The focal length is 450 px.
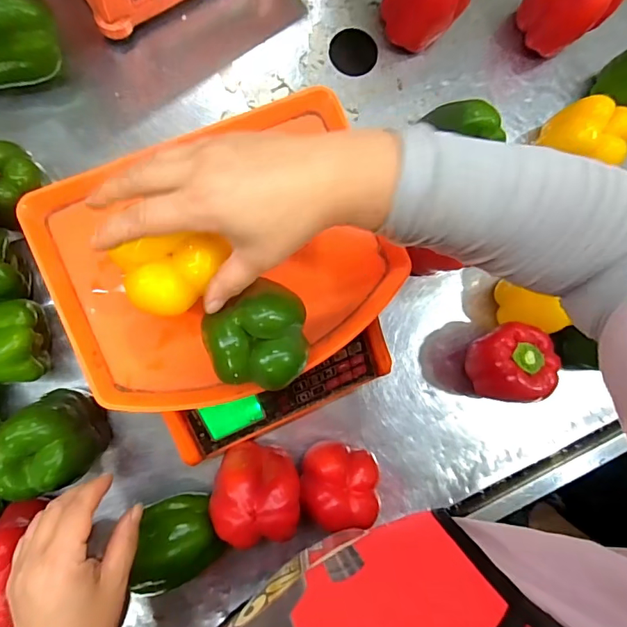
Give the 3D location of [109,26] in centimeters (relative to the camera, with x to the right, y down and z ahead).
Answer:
(-21.8, -30.7, 45.8)

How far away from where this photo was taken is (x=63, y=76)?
0.483m

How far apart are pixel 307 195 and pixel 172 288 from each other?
0.368 ft

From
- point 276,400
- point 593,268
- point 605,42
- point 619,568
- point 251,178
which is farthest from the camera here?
point 605,42

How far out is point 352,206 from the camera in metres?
0.251

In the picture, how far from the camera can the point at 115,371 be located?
0.360 metres

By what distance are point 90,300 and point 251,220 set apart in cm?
19.3

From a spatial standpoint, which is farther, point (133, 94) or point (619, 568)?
point (133, 94)

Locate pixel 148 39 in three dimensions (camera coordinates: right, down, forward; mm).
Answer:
(-192, -317, 501)

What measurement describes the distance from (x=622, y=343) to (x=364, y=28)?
465mm

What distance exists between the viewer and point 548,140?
52.5 centimetres

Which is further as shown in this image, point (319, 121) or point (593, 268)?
point (319, 121)

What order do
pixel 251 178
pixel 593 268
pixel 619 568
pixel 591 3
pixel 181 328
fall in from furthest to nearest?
1. pixel 591 3
2. pixel 181 328
3. pixel 593 268
4. pixel 251 178
5. pixel 619 568

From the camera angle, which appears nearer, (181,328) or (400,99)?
(181,328)

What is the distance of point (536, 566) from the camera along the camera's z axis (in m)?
0.221

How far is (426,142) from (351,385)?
291 millimetres

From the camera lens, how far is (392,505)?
0.505m

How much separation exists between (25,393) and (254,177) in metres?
0.388

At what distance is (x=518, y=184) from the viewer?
0.260 metres

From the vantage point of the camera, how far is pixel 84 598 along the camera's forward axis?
0.981 feet

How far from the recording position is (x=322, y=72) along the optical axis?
52.6 centimetres

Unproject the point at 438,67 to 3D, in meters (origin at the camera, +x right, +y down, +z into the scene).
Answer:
(0.149, -0.298, 0.553)

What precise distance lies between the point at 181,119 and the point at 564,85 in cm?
47.3
